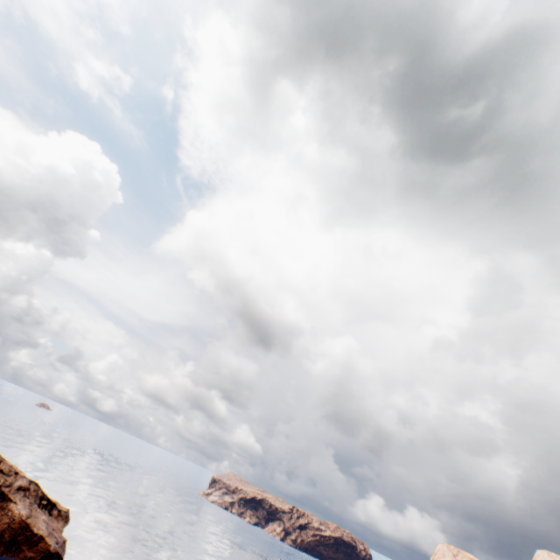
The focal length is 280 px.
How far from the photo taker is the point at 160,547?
68.7 metres

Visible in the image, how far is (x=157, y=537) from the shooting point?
242ft

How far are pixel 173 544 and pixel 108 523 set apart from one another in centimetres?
1801

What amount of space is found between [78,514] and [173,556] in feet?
81.1

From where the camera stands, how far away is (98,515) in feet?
231

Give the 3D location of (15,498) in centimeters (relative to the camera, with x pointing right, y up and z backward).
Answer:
(-4337, -3577, -4588)

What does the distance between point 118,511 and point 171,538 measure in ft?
55.2

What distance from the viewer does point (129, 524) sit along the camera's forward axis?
73625 millimetres

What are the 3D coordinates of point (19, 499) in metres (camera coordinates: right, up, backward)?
(-43.06, -36.25, -46.31)

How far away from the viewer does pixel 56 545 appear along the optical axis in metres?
46.1

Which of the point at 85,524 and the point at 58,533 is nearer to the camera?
the point at 58,533

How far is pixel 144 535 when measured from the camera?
71625mm

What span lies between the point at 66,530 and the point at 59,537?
8413mm

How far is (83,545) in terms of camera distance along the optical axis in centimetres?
5375

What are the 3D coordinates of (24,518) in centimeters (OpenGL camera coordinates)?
(-4076, -3797, -4459)

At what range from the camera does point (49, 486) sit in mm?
74125

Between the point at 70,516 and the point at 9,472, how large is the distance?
25.2 metres

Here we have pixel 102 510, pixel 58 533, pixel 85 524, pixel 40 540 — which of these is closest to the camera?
pixel 40 540

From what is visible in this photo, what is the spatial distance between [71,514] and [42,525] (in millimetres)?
23179

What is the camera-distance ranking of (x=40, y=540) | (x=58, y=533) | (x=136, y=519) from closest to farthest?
(x=40, y=540) < (x=58, y=533) < (x=136, y=519)

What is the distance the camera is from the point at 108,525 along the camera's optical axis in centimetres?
6756

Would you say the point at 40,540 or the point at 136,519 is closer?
the point at 40,540
